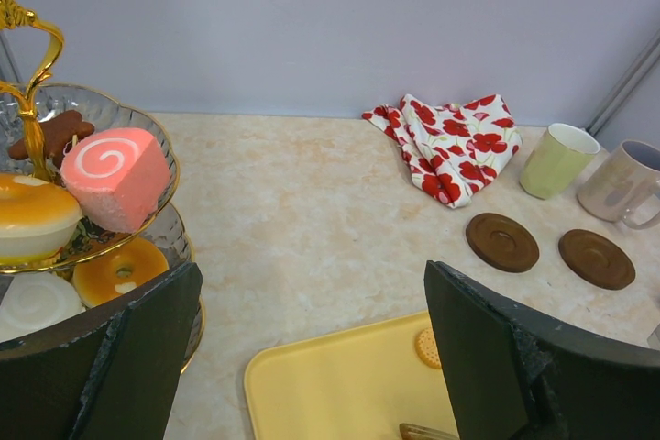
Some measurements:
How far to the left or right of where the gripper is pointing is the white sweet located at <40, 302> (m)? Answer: left 0.18 meters
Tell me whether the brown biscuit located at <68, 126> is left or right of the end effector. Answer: left
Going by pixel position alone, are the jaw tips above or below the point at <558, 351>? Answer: above
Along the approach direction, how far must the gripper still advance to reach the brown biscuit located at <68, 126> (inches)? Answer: 5 inches
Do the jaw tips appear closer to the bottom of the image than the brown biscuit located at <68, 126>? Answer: yes
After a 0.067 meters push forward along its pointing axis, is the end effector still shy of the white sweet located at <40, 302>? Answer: no
